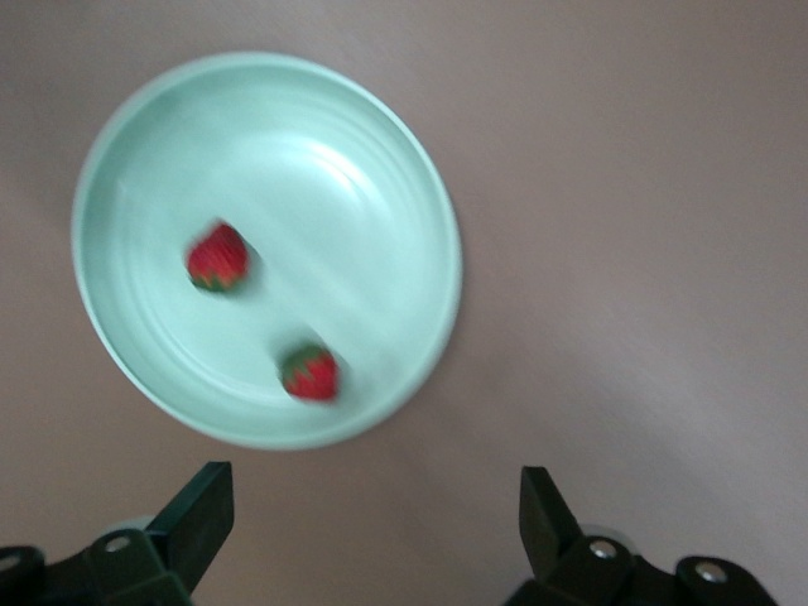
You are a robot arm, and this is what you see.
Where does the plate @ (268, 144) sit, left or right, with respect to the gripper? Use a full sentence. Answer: With the gripper as reference, the plate @ (268, 144) sits to the left.
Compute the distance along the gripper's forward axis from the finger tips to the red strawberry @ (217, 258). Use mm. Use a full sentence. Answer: The along-axis distance from the fingertips to the red strawberry @ (217, 258) works out to 94 mm.
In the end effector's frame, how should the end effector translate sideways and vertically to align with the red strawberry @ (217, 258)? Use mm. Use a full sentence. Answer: The in-plane displacement from the gripper axis to the red strawberry @ (217, 258) amounts to 88 mm left and 80 mm up.
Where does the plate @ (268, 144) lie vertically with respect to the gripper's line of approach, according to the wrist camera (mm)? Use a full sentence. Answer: Seen from the wrist camera, the plate @ (268, 144) sits off the gripper axis vertically, at 140 mm up.
